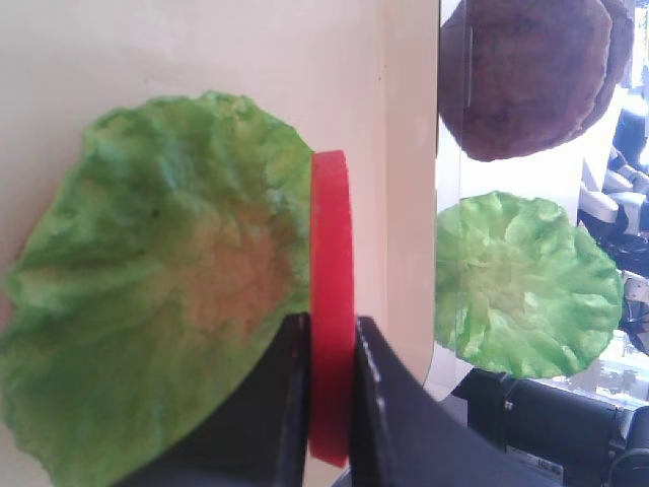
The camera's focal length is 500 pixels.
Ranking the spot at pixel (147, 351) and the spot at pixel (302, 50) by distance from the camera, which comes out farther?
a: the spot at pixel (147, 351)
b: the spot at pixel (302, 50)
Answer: b
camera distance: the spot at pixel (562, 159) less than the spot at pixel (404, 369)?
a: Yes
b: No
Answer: b
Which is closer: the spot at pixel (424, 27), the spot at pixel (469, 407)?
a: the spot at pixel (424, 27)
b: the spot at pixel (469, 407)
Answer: a
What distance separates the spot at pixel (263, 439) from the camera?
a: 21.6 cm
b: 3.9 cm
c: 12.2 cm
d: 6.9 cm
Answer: d
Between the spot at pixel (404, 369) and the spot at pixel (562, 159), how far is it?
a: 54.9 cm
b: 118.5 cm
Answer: a
